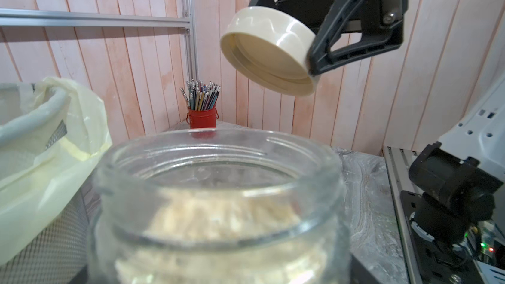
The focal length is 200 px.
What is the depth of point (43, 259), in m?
0.15
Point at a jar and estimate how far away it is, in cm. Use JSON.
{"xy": [235, 218], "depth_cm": 5.0}
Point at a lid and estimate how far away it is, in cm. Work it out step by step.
Location: (265, 40)
Endpoints: (228, 25), (309, 68)
Span in the image = √((309 - 228)² + (68 - 25)²) = 92 px
True span ≈ 6.4 cm
Distance from the camera = focal length · true span / span in the image = 200 · 6.4 / 92 = 13.9 cm
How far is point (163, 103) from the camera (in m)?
0.79
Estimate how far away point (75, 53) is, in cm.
52.6
